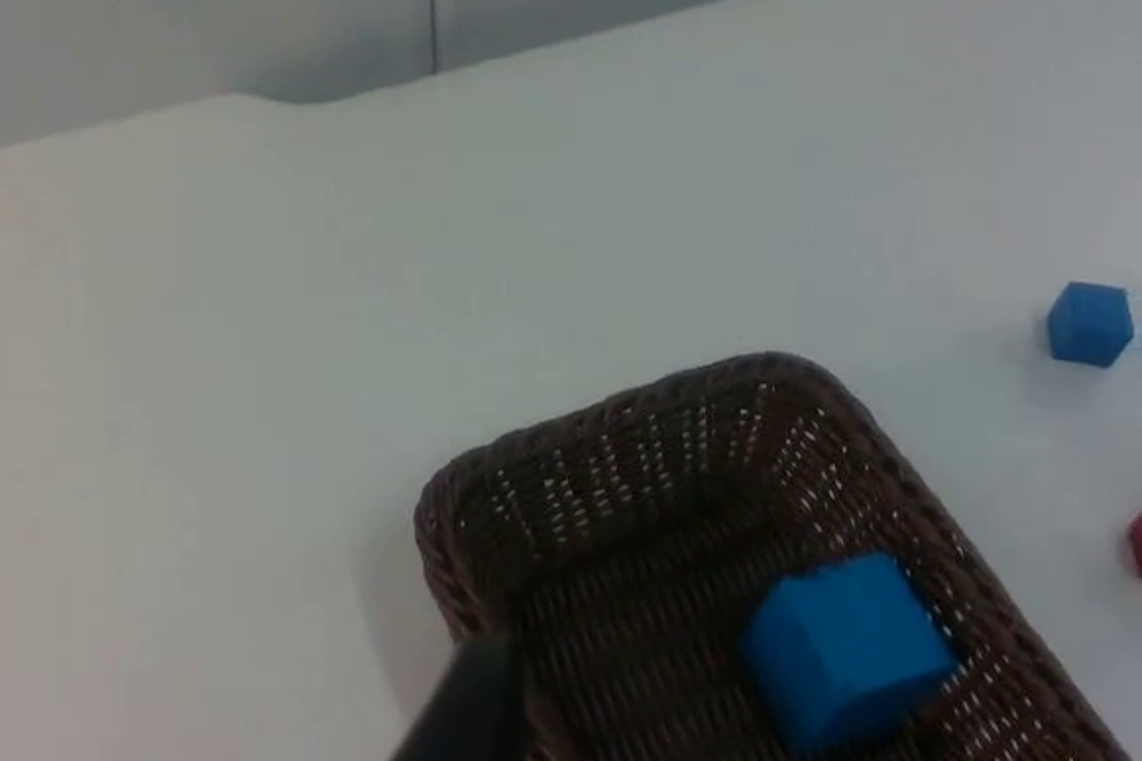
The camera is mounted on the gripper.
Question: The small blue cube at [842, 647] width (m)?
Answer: 0.072 m

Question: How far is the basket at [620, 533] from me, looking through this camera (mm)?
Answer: 526 mm

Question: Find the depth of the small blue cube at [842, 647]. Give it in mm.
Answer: 441 mm

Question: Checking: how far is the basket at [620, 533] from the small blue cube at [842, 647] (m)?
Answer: 0.116 m

